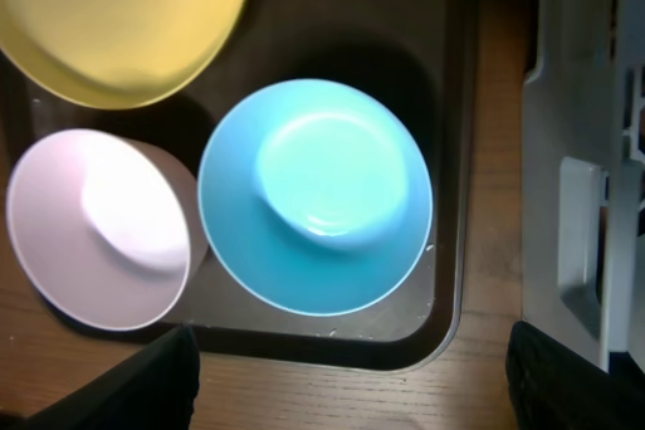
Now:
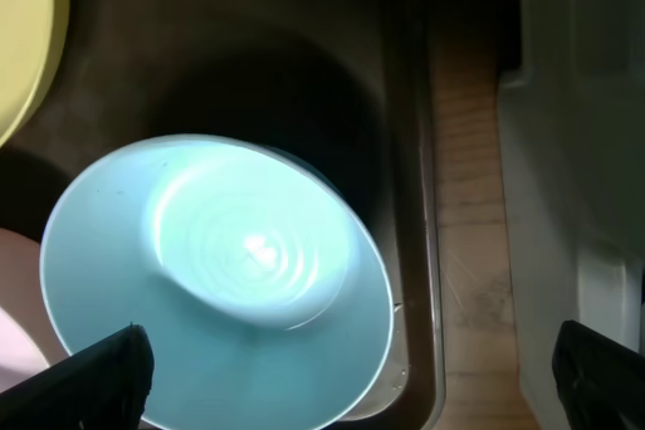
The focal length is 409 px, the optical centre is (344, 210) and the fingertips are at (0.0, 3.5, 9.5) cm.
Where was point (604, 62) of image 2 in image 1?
[575, 49]
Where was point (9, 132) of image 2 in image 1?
[190, 78]
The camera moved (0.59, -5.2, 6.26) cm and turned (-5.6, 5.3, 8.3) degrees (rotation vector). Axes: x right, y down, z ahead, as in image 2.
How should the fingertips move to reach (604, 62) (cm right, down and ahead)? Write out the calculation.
Same point in image 1: (575, 49)
Lens distortion: small
Without the rotation = (575, 49) rotated by (5.6, -5.3, -8.3) degrees = (509, -20)
Parallax in x = 509 - 604 = -95 px
Pixels from centre = 509 - 344 = 165 px
Depth = (focal length · move right - pixels from centre · move ahead) / parallax = (409 · 0.59 - 165 · 6.26) / (-95) = (241.31 - 1032.9) / (-95) = -791.59 / (-95) = 8.3 cm
Right of the camera = (x - centre x) · depth / focal length = (604 - 344) · 8.3 / 409 = 5.3 cm
Down from the camera = (y - centre y) · depth / focal length = (62 - 210) · 8.3 / 409 = -3.0 cm
Offset = (right, down, depth) - fingertips = (5.3, -3.0, 8.3) - (0.0, 3.5, 9.5) = (5.3, -6.5, -1.2) cm
Between the fingers? no
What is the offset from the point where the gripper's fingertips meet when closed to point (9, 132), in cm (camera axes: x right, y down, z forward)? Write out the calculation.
Same point in image 1: (190, 78)
Lens distortion: small
Without the rotation = (190, 78) rotated by (5.6, -5.3, -8.3) degrees = (116, 54)
Parallax in x = 116 - 9 = 107 px
Pixels from centre = 116 - 344 = -228 px
Depth = (focal length · move right - pixels from centre · move ahead) / parallax = (409 · 0.59 - (-228) · 6.26) / 107 = (241.31 - (-1427.28)) / 107 = 1668.59 / 107 = 15.6 cm
Right of the camera = (x - centre x) · depth / focal length = (9 - 344) · 15.6 / 409 = -12.8 cm
Down from the camera = (y - centre y) · depth / focal length = (132 - 210) · 15.6 / 409 = -3.0 cm
Offset = (right, down, depth) - fingertips = (-12.8, -3.0, 15.6) - (0.0, 3.5, 9.5) = (-12.8, -6.5, 6.1) cm
Between the fingers? no
